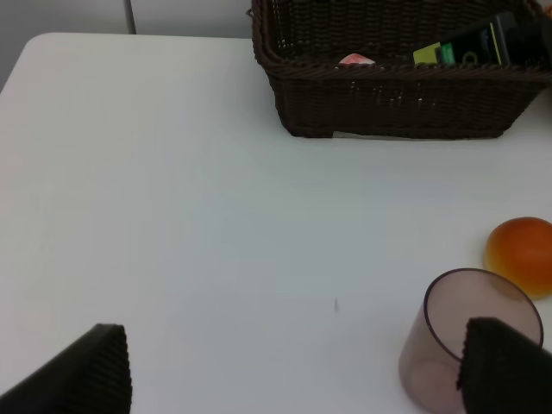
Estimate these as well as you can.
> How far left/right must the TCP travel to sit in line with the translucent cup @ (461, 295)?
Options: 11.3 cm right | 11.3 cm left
11.3 cm right
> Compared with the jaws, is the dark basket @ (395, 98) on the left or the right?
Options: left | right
right
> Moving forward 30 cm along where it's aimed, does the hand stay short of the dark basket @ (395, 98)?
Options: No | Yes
Yes
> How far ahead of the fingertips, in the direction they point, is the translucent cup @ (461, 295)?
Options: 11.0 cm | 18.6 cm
18.6 cm
